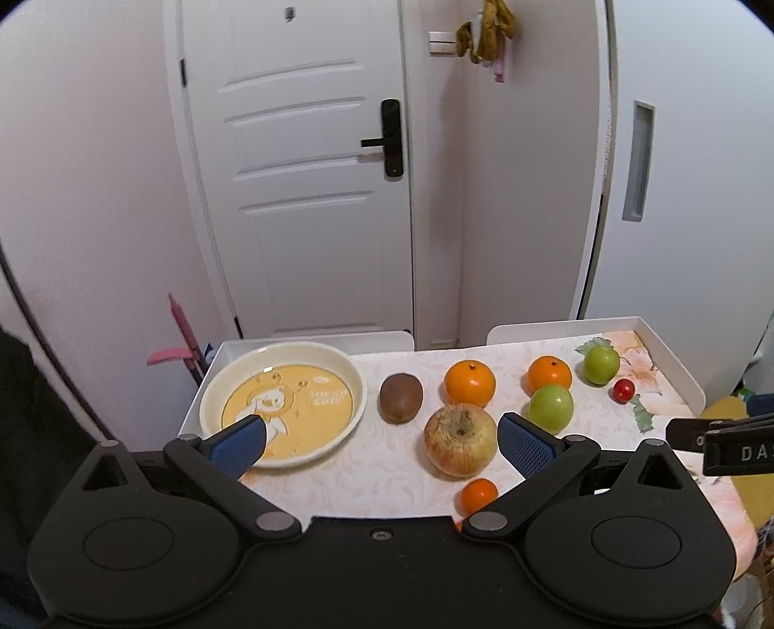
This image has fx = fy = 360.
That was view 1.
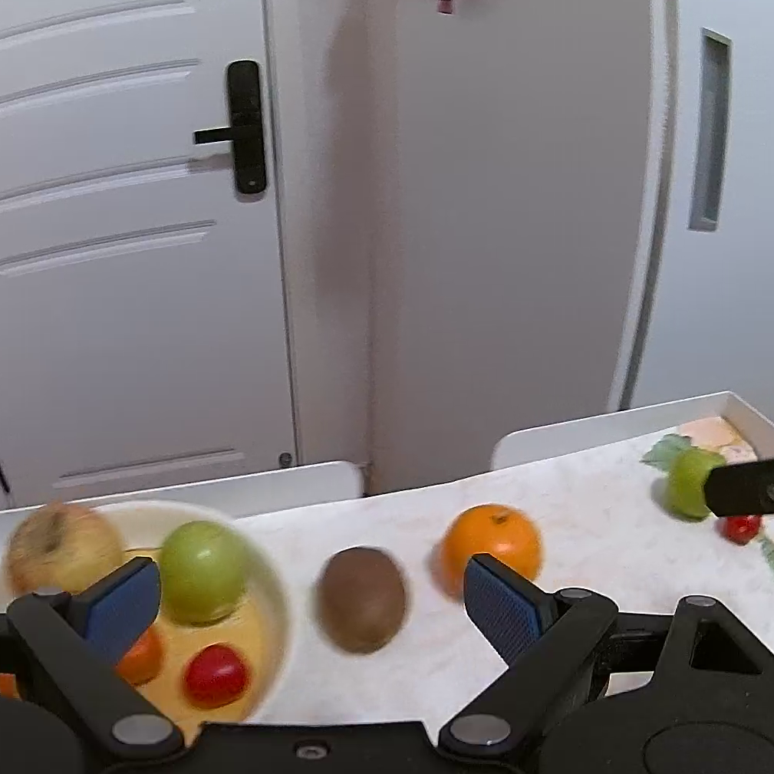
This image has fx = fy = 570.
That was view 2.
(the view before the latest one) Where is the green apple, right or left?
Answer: right
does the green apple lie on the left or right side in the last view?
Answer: left
